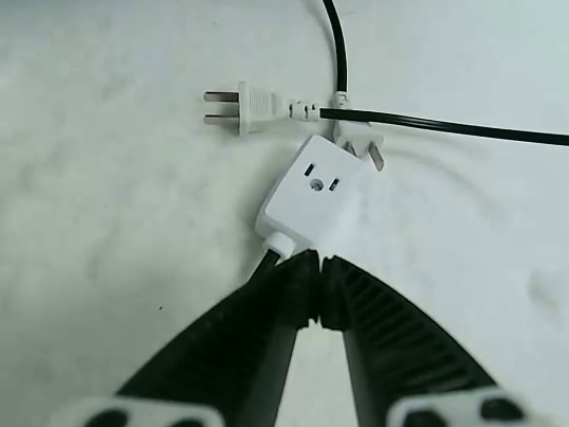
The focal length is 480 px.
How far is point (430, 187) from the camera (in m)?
0.25
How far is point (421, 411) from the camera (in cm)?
7.7
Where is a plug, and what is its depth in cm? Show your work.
Location: (307, 201)
Edges: (277, 182), (338, 219)
Size in the image = √((338 - 277)² + (219 - 182)²) = 71 px
Real size ≈ 3.1 cm
Depth = focal length · real size / size in the image = 480 · 3.1 / 71 = 21.0 cm
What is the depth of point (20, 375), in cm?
16.6
